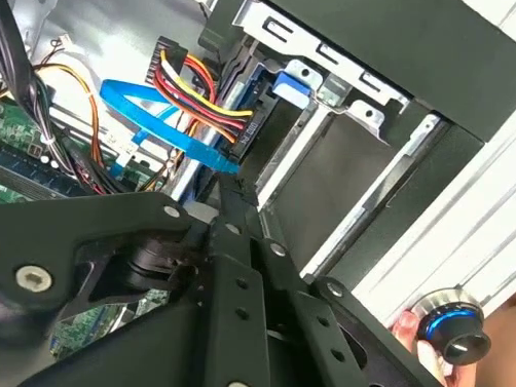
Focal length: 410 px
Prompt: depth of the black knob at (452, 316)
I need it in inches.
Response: 16.2 in

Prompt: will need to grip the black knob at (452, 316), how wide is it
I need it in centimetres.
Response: 6.7 cm

